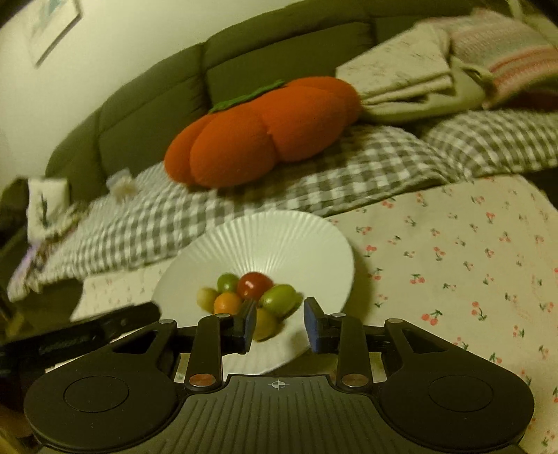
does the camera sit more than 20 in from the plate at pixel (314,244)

no

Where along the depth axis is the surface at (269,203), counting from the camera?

approx. 13.7 in

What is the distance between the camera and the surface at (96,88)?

approx. 34.8 in

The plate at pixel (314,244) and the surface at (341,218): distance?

approx. 2.6 in

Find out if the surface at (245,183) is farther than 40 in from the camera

no

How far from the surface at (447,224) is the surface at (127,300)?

approx. 17.7 in

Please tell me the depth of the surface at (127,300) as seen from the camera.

approx. 13.8 in

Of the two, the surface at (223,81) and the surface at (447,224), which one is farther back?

the surface at (223,81)

